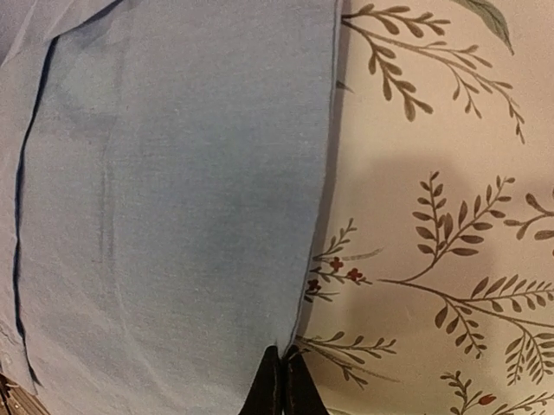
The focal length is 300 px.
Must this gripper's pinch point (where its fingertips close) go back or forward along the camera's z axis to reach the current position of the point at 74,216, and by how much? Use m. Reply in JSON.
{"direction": "forward", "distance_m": 0.030}

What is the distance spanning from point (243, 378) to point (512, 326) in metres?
0.098

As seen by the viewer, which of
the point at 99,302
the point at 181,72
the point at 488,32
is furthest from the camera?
the point at 99,302

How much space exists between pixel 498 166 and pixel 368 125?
0.135 ft

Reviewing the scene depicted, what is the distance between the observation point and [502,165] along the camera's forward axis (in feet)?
0.224

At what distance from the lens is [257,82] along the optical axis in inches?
3.49

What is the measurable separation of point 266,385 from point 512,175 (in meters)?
0.091

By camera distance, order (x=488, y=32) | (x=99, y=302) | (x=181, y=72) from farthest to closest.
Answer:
(x=99, y=302), (x=181, y=72), (x=488, y=32)

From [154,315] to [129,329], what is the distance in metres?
0.022

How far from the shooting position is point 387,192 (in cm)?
8.0

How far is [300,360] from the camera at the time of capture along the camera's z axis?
0.263 feet

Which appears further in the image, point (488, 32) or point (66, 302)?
point (66, 302)

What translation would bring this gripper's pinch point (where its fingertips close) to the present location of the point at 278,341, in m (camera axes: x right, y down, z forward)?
(-0.001, -0.006, 0.001)

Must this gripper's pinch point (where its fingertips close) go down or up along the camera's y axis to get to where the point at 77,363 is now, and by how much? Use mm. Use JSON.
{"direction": "down", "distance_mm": 46}

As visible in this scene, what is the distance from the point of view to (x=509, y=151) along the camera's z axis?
0.067 meters

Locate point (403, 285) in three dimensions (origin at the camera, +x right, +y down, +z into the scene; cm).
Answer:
(3.7, 2.4, 8.1)

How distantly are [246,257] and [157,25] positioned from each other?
0.099m

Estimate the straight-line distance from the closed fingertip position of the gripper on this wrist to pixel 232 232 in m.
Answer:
0.047

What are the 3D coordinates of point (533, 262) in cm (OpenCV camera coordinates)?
(7.9, 1.7, 6.6)

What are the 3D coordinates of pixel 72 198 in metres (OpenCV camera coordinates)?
(-0.103, -0.004, 0.123)

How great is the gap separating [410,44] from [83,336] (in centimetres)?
20.2

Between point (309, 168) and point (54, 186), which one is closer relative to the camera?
point (309, 168)

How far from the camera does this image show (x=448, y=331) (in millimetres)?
77

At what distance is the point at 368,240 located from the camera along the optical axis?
0.273ft

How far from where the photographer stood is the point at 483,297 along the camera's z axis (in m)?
0.073

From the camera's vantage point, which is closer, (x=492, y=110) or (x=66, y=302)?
(x=492, y=110)

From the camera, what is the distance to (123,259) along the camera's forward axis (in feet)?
0.373
